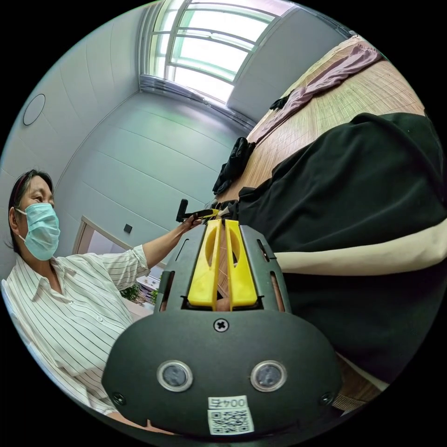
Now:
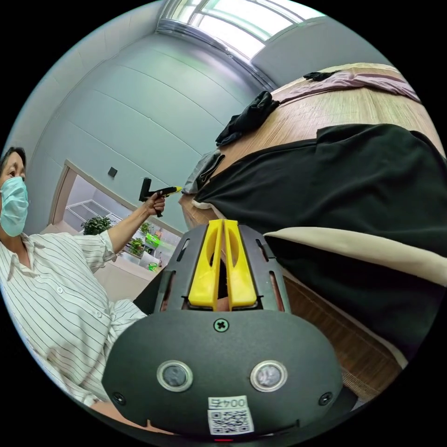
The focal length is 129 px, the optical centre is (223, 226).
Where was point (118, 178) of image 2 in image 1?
[133, 233]
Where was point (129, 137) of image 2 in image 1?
[139, 197]
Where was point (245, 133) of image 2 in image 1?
[233, 179]
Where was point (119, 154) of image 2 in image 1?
[133, 212]
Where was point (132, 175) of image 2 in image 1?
[146, 230]
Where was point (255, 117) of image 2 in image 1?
[237, 164]
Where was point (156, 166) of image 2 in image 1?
[167, 220]
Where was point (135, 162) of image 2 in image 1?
[148, 218]
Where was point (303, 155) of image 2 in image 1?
[266, 190]
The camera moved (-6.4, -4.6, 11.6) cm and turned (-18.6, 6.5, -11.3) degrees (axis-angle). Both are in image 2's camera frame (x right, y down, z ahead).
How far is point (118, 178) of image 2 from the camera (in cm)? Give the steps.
Match in image 1: (133, 233)
Lens distortion: too large to triangulate
Depth ≈ 138.5 cm
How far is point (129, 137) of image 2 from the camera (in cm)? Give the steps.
Match in image 1: (139, 197)
Lens distortion: too large to triangulate
Depth ≈ 126.9 cm
